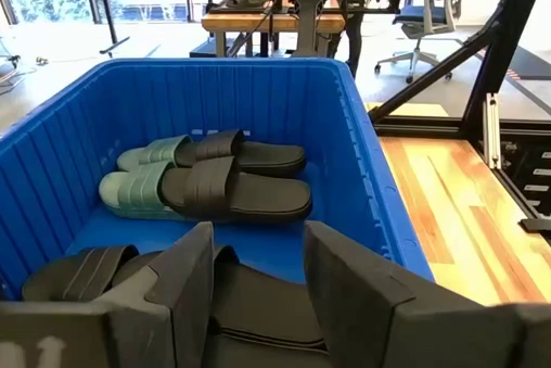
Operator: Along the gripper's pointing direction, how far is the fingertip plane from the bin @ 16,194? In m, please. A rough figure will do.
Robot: Roughly 0.30 metres.
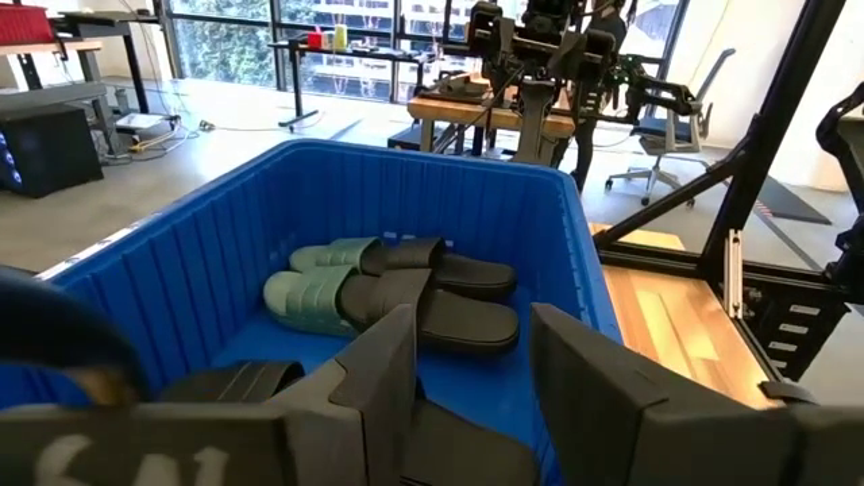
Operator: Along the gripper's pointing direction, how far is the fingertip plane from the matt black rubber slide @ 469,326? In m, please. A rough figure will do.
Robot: Roughly 0.35 metres.
